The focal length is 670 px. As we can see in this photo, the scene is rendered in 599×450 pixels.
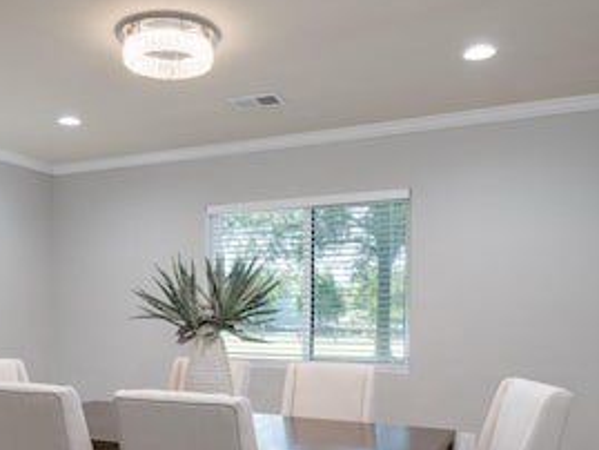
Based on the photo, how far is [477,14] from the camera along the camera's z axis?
112 inches

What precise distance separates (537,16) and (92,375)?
368 centimetres

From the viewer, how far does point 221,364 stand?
267 centimetres

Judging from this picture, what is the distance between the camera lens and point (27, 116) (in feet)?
12.9

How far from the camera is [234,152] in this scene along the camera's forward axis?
15.3ft

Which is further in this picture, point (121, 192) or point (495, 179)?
point (121, 192)

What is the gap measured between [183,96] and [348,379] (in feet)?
5.76

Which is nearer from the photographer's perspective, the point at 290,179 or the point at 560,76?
the point at 560,76

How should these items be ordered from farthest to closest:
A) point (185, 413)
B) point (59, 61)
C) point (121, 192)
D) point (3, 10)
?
point (121, 192), point (59, 61), point (3, 10), point (185, 413)

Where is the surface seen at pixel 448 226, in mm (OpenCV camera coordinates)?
(853, 33, 4104)

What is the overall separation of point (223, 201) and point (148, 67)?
199 cm

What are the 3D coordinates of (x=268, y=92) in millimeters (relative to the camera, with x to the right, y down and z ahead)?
(-185, -676, 3655)

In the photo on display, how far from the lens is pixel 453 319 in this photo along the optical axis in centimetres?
400

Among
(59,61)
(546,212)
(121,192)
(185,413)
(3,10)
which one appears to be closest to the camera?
(185,413)

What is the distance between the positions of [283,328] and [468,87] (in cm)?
183

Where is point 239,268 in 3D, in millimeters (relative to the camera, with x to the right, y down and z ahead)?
(-257, 188, 2743)

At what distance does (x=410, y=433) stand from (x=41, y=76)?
7.92 feet

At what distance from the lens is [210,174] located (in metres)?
4.73

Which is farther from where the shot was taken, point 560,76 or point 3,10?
point 560,76

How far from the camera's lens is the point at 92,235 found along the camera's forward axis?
498cm

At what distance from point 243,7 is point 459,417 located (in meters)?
2.58

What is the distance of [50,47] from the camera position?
2.95 metres

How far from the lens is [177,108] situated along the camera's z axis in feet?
12.8
